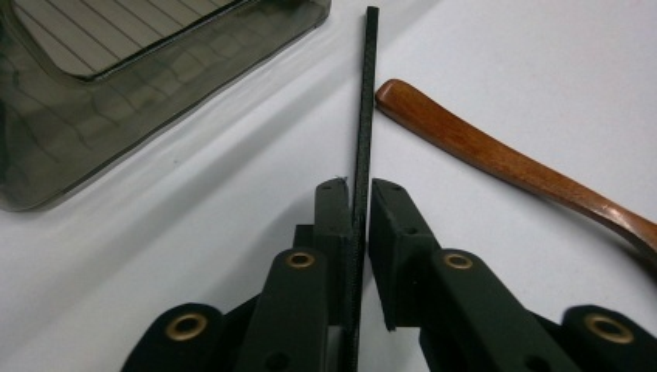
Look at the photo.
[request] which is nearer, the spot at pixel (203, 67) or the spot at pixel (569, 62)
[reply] From the camera's viewpoint, the closer of the spot at pixel (203, 67) and the spot at pixel (569, 62) is the spot at pixel (203, 67).
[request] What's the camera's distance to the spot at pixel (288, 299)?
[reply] The depth at the spot at pixel (288, 299) is 0.058 m.
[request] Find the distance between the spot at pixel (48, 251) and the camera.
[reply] Seen from the camera, the spot at pixel (48, 251) lies at a depth of 0.100 m.
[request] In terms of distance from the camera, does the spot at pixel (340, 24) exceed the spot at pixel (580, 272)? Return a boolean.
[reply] true
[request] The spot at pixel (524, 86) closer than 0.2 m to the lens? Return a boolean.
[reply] true
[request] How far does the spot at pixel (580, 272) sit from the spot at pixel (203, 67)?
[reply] The distance of the spot at pixel (203, 67) from the spot at pixel (580, 272) is about 0.148 m.
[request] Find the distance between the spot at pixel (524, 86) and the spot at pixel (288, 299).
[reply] Measured point to point, the spot at pixel (524, 86) and the spot at pixel (288, 299) are 0.151 m apart.
